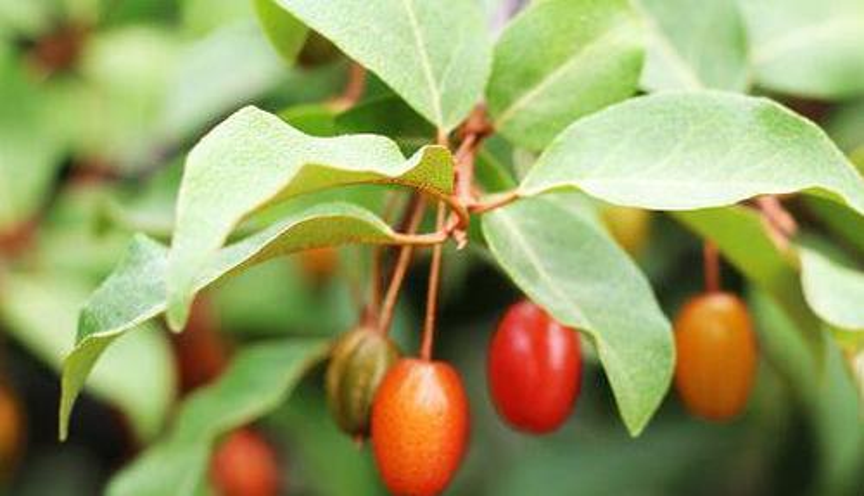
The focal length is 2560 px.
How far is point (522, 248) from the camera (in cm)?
30.4
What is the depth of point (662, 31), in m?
0.343
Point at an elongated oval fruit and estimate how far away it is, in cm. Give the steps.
Pixel: (534, 368)
Edges: (527, 301), (540, 432)
Size in the image = sqrt((540 - 527)^2 + (432 - 301)^2) = 132 px
Physical size: about 1.6 cm
Distance = focal length * physical size / size in the image = 2560 * 1.6 / 132 = 31.0 cm
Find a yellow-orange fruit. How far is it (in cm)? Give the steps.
Pixel: (714, 355)
Edges: (714, 292), (716, 419)
Size in the image = sqrt((716 - 714)^2 + (419 - 292)^2) = 127 px
Physical size: about 1.6 cm
Distance = focal length * physical size / size in the image = 2560 * 1.6 / 127 = 32.3 cm
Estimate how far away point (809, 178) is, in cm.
27.7
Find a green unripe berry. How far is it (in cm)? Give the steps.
Pixel: (358, 377)
Edges: (344, 431), (370, 329)
Size in the image = sqrt((370 - 344)^2 + (431 - 329)^2) = 105 px
Physical size: about 1.3 cm
Distance = focal length * physical size / size in the image = 2560 * 1.3 / 105 = 31.7 cm
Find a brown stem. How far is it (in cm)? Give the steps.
Pixel: (432, 291)
Edges: (425, 358), (441, 204)
Size in the image = sqrt((441 - 425)^2 + (358 - 204)^2) = 155 px
Physical size: about 1.8 cm
Distance = focal length * physical size / size in the image = 2560 * 1.8 / 155 = 29.7 cm
